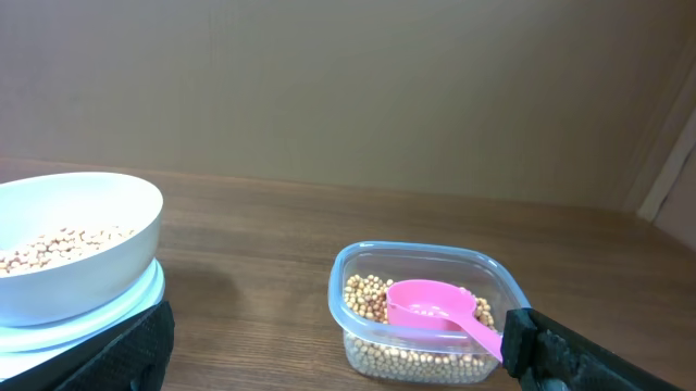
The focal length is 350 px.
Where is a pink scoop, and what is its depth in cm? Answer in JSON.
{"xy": [429, 304], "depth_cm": 31.9}
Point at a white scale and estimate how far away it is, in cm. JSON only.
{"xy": [33, 343], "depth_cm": 25.1}
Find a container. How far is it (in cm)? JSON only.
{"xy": [409, 354], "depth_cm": 26.3}
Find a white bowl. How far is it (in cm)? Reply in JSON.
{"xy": [78, 200], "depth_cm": 35.6}
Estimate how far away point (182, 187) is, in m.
0.575
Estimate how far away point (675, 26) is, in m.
0.519
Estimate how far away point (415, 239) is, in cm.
49.5
